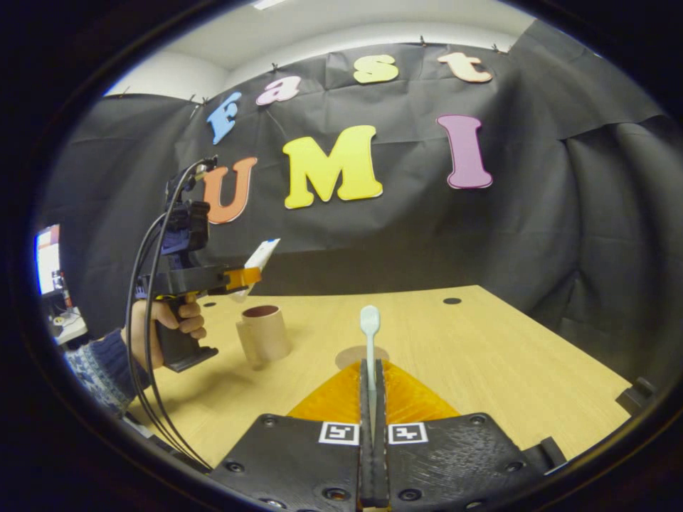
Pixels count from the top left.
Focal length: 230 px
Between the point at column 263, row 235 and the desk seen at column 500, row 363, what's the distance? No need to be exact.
0.86 metres

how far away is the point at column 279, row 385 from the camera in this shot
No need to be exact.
0.28 metres

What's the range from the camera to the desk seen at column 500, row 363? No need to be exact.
0.25 metres

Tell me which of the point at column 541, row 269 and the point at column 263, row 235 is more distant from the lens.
the point at column 263, row 235

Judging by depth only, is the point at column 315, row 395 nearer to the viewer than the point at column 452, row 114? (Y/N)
Y

